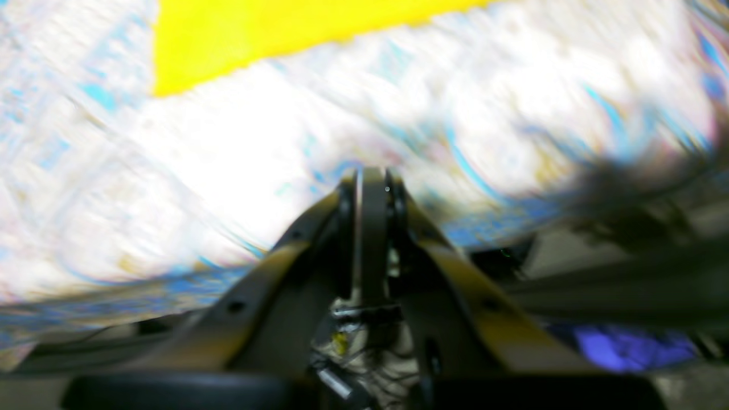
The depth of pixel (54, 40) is 10 inches.
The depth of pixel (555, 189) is 7 inches.
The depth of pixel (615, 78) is 6 inches.
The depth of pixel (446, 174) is 7 inches.
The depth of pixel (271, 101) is 8 inches.
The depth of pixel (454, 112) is 7 inches.
